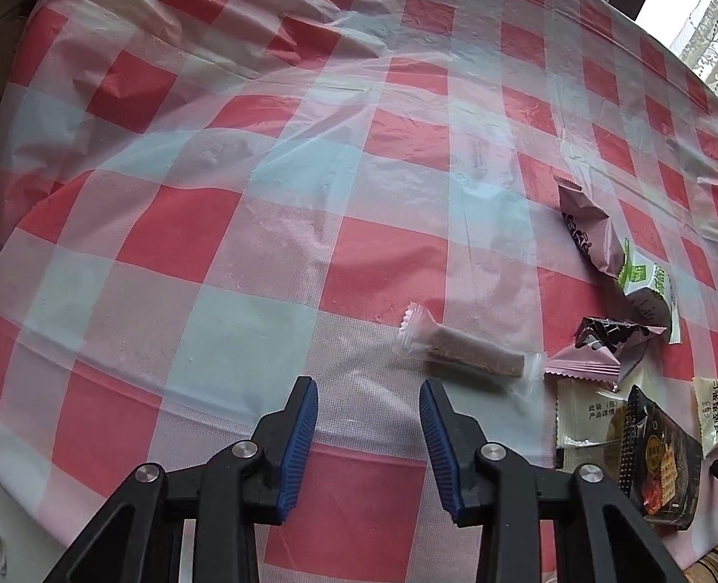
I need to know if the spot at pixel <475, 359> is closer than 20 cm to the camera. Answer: Yes
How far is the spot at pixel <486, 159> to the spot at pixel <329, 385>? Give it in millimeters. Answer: 188 mm
